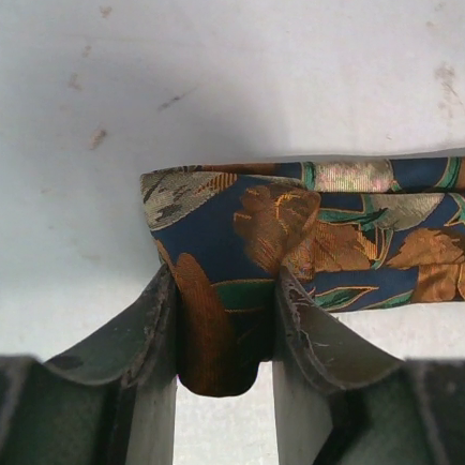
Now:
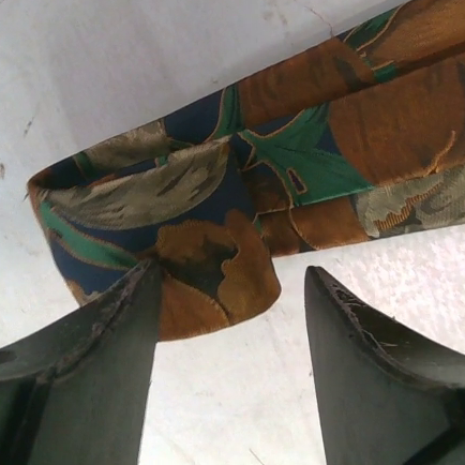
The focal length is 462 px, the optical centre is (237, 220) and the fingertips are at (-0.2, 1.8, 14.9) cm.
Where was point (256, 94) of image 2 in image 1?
out of view
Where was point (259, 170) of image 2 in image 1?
[457, 228]
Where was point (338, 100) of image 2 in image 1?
out of view
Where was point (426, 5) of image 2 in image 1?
out of view
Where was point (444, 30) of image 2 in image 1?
out of view
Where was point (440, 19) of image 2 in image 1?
out of view
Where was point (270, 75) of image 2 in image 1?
out of view
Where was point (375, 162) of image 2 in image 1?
out of view
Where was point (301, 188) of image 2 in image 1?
out of view
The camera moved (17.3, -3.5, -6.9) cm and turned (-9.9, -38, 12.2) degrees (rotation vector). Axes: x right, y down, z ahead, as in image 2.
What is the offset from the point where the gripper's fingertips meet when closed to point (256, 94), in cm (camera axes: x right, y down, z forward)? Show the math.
Match in image 1: out of view, so can't triangulate
Depth by eye ≈ 16.4 cm
Right of the camera = (x - centre x) * depth / focal length = (256 - 237) * 16.4 / 462 = 0.7 cm
Down from the camera = (y - centre y) * depth / focal length = (94 - 220) * 16.4 / 462 = -4.5 cm
Offset = (right, down, depth) - fingertips = (0.7, -4.5, 16.4) - (-0.2, 1.8, 14.9) = (0.9, -6.3, 1.5) cm
Is that point where the fingertips would close? no
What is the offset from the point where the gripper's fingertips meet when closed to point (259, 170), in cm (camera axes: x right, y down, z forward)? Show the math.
Match in image 1: (457, 228)
Lens distortion: small
With the camera's turn undone = (457, 228) rotated by (9.9, 38, -12.2) degrees = (1163, -46)
Shift in x = 1163 - 259 = 904 px
Pixels from centre = 1163 - 237 = 926 px
Depth = (focal length * move right - pixels from centre * move ahead) / shift = (462 * 17.3 - 926 * (-6.9)) / 904 = (7992.6 - (-6389.4)) / 904 = 14382 / 904 = 15.9 cm
Right of the camera = (x - centre x) * depth / focal length = (259 - 237) * 15.9 / 462 = 0.8 cm
Down from the camera = (y - centre y) * depth / focal length = (170 - 220) * 15.9 / 462 = -1.7 cm
Offset = (right, down, depth) - fingertips = (0.8, -1.7, 15.9) - (-0.2, 1.8, 14.9) = (1.0, -3.5, 1.0) cm
Is that point where the fingertips would close? no
